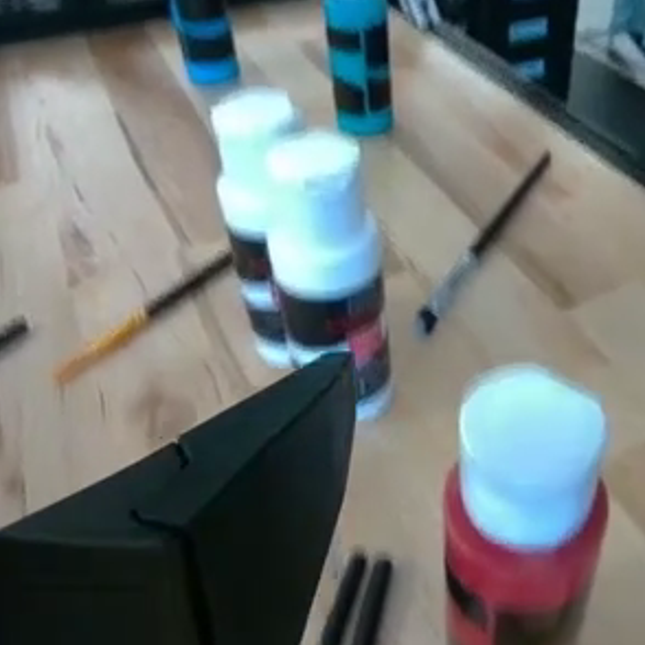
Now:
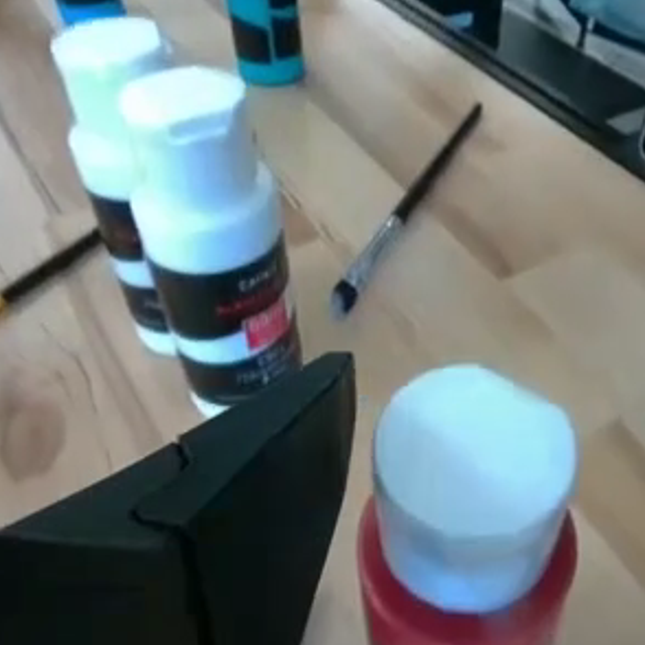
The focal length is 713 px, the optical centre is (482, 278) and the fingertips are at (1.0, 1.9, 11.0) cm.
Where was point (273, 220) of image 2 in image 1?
[375, 256]
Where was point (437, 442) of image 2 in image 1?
[505, 420]
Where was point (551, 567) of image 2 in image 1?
[589, 521]
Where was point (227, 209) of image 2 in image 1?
[342, 247]
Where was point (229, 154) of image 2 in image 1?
[347, 204]
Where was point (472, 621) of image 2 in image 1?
[529, 559]
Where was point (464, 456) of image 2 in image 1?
[525, 434]
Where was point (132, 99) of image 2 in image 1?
[276, 160]
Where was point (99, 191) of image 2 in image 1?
[239, 230]
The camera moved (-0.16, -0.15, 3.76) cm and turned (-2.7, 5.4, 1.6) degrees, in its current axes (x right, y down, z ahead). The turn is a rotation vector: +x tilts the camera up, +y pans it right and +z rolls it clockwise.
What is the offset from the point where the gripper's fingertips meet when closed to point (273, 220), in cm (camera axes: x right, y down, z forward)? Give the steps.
Same point in image 1: (375, 256)
Lens distortion: small
Without the rotation = (375, 256) rotated by (2.7, -5.4, -1.6) degrees = (304, 226)
Disparity in x = 304 - 273 = 31 px
Pixels from centre = 304 - 482 = -178 px
Depth = (focal length * move right - pixels from centre * move ahead) / disparity = (713 * (-0.16) - (-178) * 3.76) / 31 = (-114.08 - (-669.28)) / 31 = 555.2 / 31 = 17.9 cm
Right of the camera = (x - centre x) * depth / focal length = (273 - 482) * 17.9 / 713 = -5.2 cm
Down from the camera = (y - centre y) * depth / focal length = (220 - 278) * 17.9 / 713 = -1.5 cm
From the fingertips = (right, down, depth) - fingertips = (-5.2, -1.5, 17.9) - (1.0, 1.9, 11.0) = (-6.2, -3.4, 6.9) cm
Between the fingers? no
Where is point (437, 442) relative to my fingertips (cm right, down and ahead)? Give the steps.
Same point in image 1: (505, 420)
Lens distortion: small
Without the rotation = (505, 420) rotated by (2.7, -5.4, -1.6) degrees = (441, 386)
Disparity in y = 386 - 442 = -56 px
Pixels from centre = 386 - 278 = 108 px
Depth = (focal length * move down - pixels from centre * move ahead) / disparity = (713 * (-0.15) - 108 * 3.76) / (-56) = (-106.95 - 406.08) / (-56) = -513.03 / (-56) = 9.2 cm
Right of the camera = (x - centre x) * depth / focal length = (437 - 482) * 9.2 / 713 = -0.6 cm
Down from the camera = (y - centre y) * depth / focal length = (442 - 278) * 9.2 / 713 = 2.1 cm
From the fingertips = (right, down, depth) - fingertips = (-0.6, 2.1, 9.2) - (1.0, 1.9, 11.0) = (-1.6, 0.2, -1.8) cm
Between the fingers? yes
